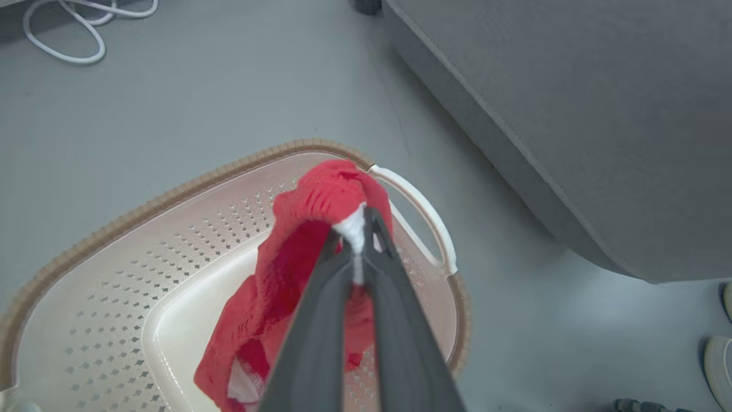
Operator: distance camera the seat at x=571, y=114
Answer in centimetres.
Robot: 28.3 centimetres
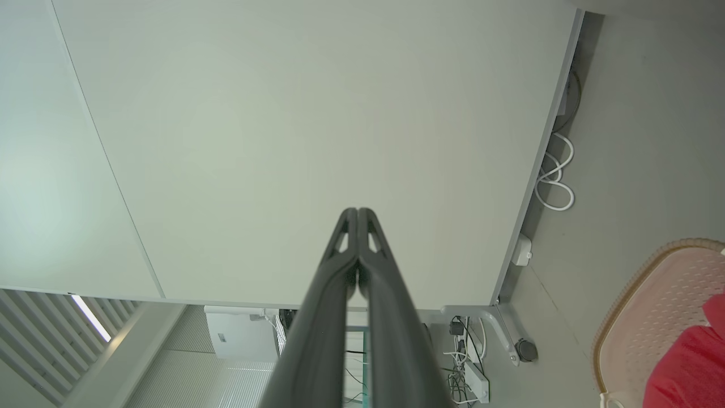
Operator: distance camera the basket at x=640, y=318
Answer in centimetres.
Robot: 37.5 centimetres
